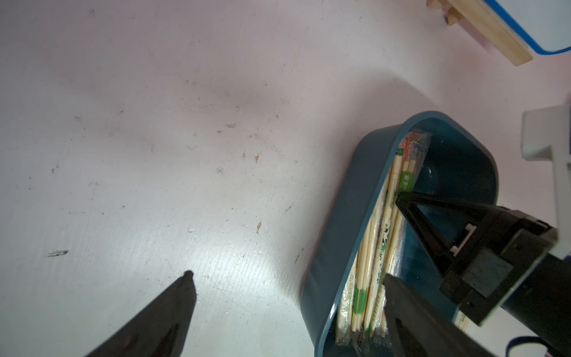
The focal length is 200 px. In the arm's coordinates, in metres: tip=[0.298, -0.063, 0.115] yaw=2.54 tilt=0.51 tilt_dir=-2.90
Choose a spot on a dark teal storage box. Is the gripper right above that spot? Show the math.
Dark teal storage box: at (459, 172)
Where the gripper would land: (248, 222)
Gap right in the picture ≈ 0.244 m
Gap up in the picture ≈ 0.039 m
Picture right, in the arm's axes = (cos(yaw), sin(yaw)) = (cos(2.54), sin(2.54)) = (-0.824, 0.566)
Picture up, in the arm's axes = (-sin(yaw), cos(yaw)) = (-0.566, -0.824)
Move = gap right · picture right + gap up · picture up = 0.244 · (-0.824, 0.566) + 0.039 · (-0.566, -0.824) = (-0.223, 0.106) m
New position = tip + move = (0.298, -0.063) + (-0.223, 0.106) = (0.075, 0.043) m
Length of the move = √((-0.223)² + 0.106²) = 0.247 m
Lined up (within 0.02 m)? 0.247 ≥ 0.02, so no
